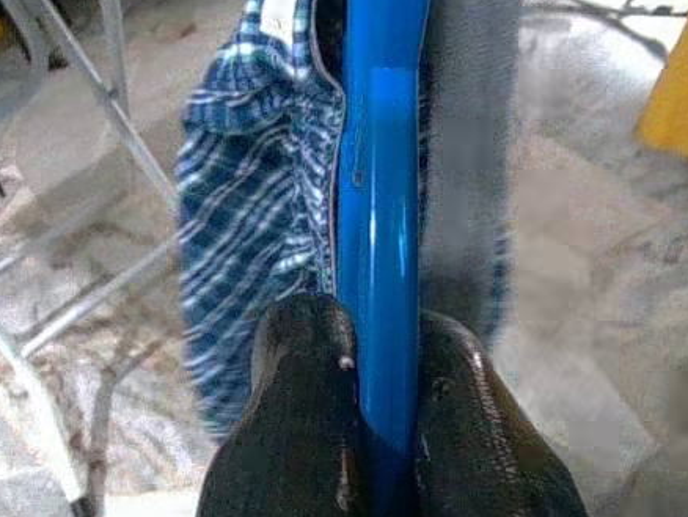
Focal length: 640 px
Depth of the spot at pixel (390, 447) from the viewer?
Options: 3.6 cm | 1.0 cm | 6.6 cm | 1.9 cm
6.6 cm
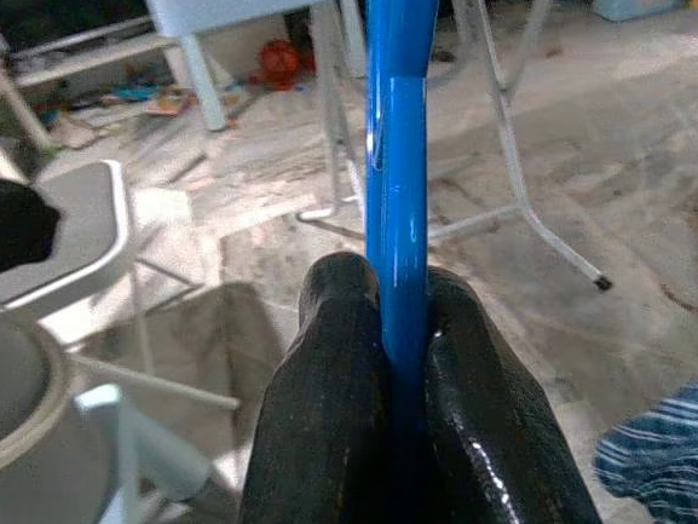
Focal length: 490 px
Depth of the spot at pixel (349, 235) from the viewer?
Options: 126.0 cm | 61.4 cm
126.0 cm
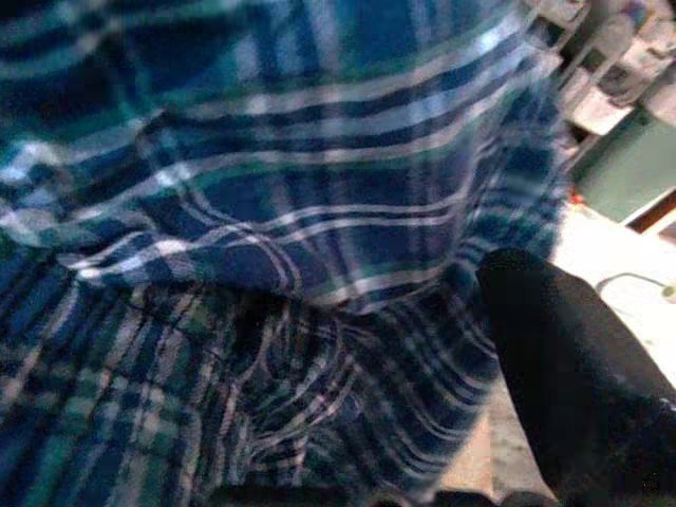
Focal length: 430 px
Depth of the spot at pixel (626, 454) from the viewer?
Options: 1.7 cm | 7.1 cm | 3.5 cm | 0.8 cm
7.1 cm
